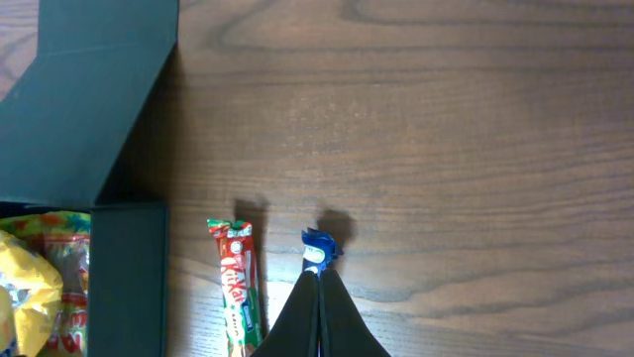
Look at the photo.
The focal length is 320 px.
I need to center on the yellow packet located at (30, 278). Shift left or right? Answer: left
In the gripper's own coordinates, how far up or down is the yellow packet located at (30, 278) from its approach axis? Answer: down by 13.2 cm
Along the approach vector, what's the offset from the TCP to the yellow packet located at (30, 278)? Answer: 15.0 cm
